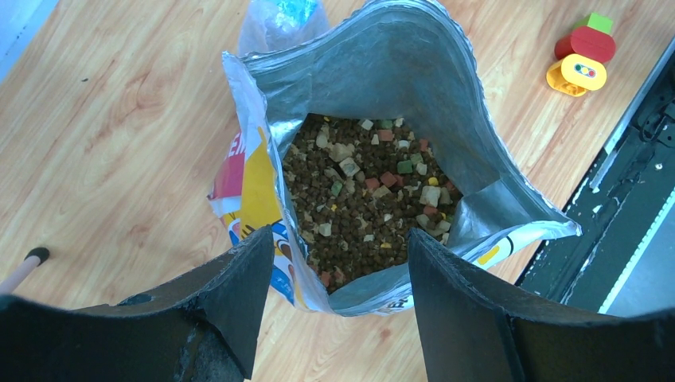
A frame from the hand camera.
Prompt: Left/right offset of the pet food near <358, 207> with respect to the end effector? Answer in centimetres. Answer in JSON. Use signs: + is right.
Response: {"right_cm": 1.6}

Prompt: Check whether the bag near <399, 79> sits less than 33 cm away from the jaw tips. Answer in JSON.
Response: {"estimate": true}

